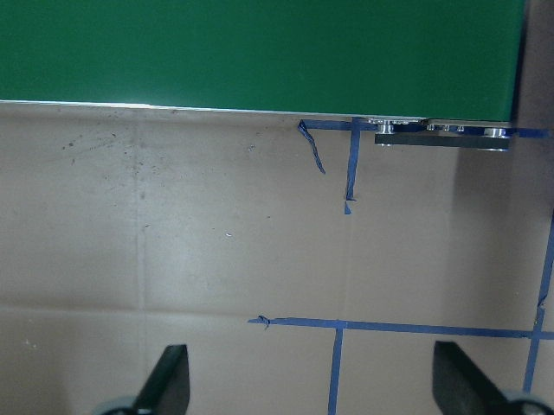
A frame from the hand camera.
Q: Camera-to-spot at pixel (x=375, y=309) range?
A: 48.9 cm
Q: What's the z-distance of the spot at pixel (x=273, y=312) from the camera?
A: 49.5 cm
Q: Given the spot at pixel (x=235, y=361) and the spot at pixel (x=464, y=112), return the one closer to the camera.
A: The spot at pixel (x=464, y=112)
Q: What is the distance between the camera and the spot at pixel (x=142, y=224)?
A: 48.3 cm
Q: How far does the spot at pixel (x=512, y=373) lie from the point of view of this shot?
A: 49.6 cm
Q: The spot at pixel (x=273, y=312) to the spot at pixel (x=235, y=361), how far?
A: 8.2 cm
